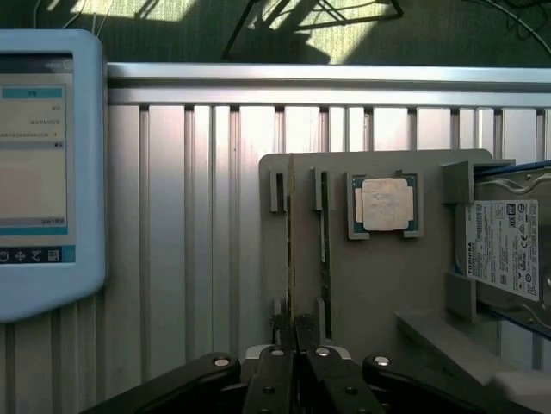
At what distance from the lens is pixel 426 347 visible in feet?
0.805

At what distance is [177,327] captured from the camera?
0.298 meters

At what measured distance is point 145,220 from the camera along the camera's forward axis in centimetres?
29.9

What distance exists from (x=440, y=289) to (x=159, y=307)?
248 millimetres

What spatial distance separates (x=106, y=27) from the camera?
110.9 centimetres

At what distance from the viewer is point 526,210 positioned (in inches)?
8.20

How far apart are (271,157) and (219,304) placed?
0.448ft

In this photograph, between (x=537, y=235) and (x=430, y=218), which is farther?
(x=430, y=218)

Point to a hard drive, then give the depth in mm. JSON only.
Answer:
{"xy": [508, 250], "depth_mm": 226}

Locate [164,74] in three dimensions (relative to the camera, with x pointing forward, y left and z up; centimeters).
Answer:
(29.7, 9.7, 12.0)

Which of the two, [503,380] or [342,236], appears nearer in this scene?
[503,380]

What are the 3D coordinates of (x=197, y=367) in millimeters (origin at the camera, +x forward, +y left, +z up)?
(93, 21, -43)

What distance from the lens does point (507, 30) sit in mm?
1146

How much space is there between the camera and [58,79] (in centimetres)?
26.3

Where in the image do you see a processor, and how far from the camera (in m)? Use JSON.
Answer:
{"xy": [385, 204], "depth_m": 0.281}

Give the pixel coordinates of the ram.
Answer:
(291, 233)

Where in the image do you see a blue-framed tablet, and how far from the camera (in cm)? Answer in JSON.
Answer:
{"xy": [43, 172], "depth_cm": 26.4}

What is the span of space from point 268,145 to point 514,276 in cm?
20.8

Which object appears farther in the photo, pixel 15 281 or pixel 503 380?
pixel 15 281

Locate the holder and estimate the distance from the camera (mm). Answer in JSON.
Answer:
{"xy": [379, 285], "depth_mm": 295}

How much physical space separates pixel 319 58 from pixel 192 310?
104.3 centimetres

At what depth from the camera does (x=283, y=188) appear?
0.916 feet
